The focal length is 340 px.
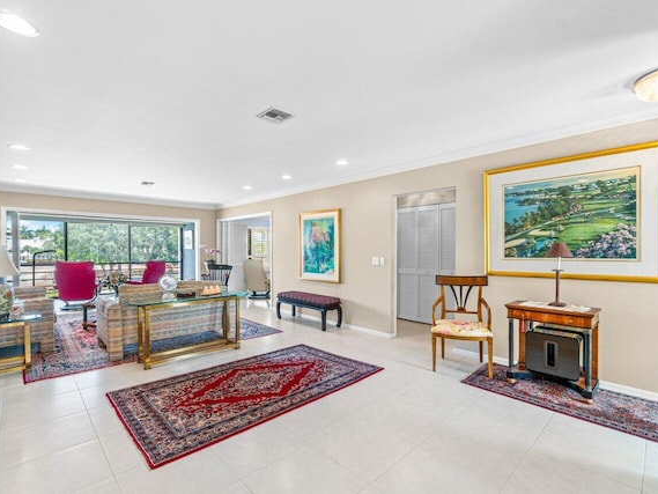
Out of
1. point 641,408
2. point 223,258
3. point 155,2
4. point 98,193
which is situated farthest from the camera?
point 223,258

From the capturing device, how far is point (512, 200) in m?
3.63

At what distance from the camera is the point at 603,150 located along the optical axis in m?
3.12

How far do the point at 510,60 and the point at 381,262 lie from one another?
3.22 m

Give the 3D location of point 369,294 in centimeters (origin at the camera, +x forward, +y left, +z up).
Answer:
(519, -62, -73)

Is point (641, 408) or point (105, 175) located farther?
point (105, 175)

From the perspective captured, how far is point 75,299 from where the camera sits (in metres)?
5.67

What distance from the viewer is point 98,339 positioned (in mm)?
4498

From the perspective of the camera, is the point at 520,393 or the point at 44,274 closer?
the point at 520,393

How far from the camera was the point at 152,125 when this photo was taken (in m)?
3.12

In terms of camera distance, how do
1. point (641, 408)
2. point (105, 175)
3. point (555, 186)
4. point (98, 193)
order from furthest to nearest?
point (98, 193), point (105, 175), point (555, 186), point (641, 408)

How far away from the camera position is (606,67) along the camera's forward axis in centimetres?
224

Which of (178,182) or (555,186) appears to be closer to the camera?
(555,186)

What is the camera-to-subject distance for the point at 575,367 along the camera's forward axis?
2.95 m

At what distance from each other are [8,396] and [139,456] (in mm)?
1760

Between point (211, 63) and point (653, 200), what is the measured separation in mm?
3615

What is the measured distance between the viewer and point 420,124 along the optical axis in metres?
3.20

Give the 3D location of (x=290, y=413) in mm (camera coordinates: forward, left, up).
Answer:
(2603, 299, -1294)

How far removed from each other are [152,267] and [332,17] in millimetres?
6435

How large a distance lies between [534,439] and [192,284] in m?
4.18

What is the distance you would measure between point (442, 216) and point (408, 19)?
13.9 ft

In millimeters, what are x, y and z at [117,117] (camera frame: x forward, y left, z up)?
(2910, 1863, 1138)

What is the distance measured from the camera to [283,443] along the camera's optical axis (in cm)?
220
